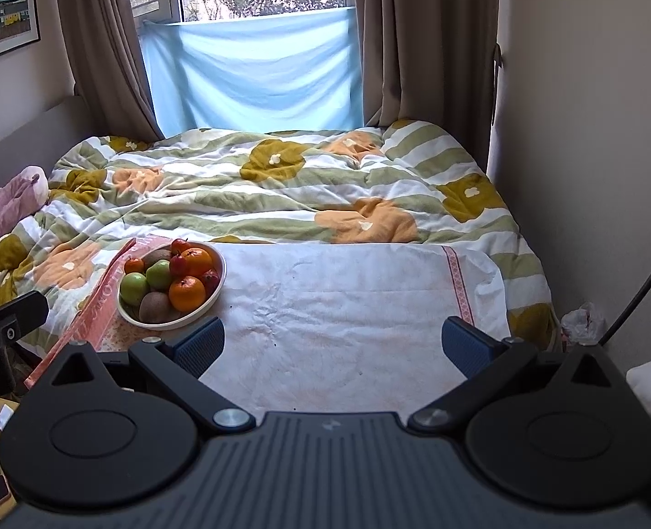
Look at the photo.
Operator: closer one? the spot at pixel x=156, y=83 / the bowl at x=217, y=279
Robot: It looks like the bowl at x=217, y=279 is nearer.
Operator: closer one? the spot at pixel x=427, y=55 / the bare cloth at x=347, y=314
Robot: It looks like the bare cloth at x=347, y=314 is nearer.
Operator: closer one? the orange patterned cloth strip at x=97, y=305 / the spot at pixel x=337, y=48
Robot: It looks like the orange patterned cloth strip at x=97, y=305 is nearer.
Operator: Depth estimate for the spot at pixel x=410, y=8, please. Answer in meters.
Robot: Looks like 1.023 m.
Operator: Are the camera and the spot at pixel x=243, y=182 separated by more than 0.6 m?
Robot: yes
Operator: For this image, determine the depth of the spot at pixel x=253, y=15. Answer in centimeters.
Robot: I'd say 132.3 cm.
